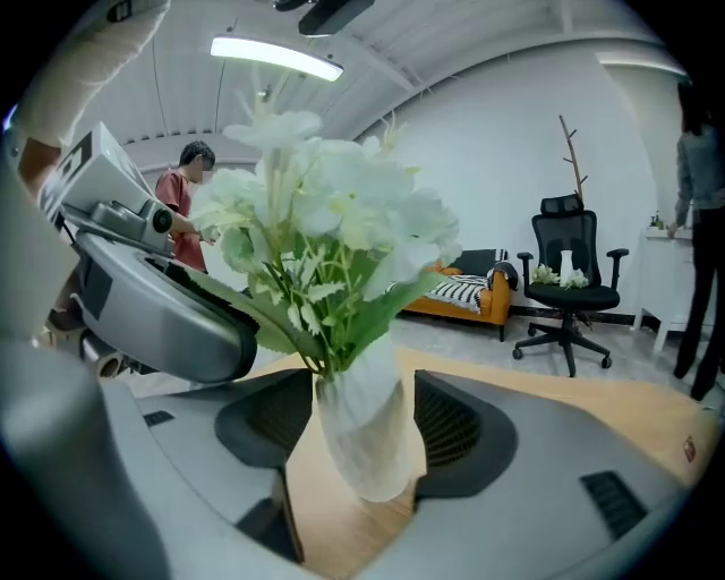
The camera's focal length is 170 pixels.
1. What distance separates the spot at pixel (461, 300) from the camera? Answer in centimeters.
112.9 centimeters
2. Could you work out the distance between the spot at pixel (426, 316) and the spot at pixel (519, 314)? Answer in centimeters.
95.3 centimeters
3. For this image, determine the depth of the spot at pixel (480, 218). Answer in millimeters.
1423 millimeters
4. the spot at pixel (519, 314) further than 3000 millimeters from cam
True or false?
false
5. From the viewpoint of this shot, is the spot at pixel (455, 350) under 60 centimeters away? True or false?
false
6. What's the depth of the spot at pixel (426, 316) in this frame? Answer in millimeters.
1723 millimeters
